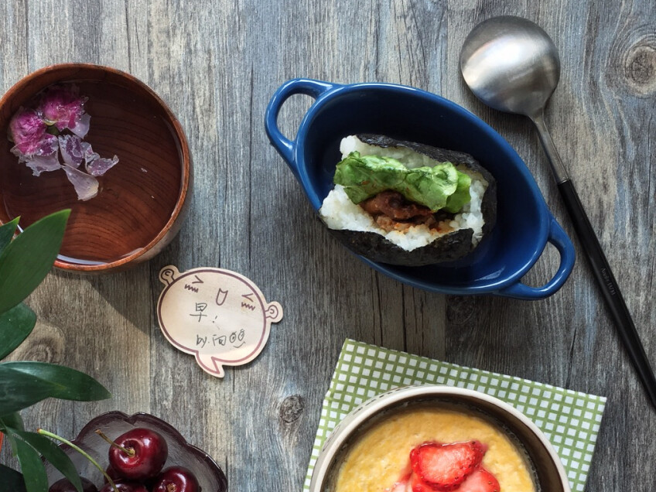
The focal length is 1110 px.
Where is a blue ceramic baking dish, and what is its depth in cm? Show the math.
Position in the image: (439, 132)
Endpoints: (285, 83), (568, 274)
Span in pixels = √((568 − 285)² + (274 − 83)²) = 341 px
Real span ≈ 16.0 cm
Depth = focal length × real span ÷ span in pixels = 1110 × 16.0 ÷ 341 = 52.1 cm
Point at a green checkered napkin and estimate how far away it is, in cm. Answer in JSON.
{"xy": [403, 371], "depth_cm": 54.0}
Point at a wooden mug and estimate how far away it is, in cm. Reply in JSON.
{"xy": [124, 186], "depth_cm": 52.8}
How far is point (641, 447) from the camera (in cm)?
55.2
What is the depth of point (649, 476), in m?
0.552
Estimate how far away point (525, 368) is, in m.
0.552
